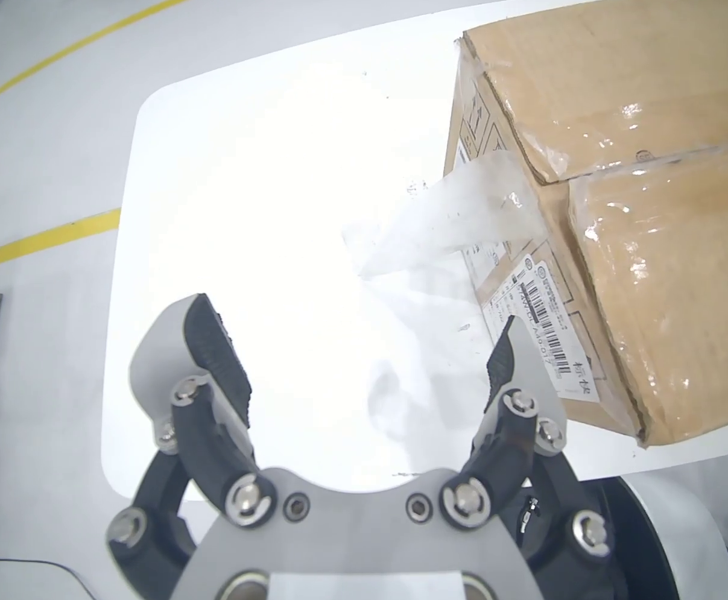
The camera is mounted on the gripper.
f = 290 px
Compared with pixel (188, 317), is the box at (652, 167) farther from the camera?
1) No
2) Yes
2) Yes

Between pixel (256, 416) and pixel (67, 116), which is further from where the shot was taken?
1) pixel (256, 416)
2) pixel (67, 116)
2) pixel (67, 116)

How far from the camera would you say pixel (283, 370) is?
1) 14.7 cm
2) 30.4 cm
2) 30.4 cm

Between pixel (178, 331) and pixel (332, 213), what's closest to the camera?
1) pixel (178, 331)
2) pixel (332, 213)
1) pixel (178, 331)

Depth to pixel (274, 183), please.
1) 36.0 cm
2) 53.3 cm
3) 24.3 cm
1) 36.0 cm

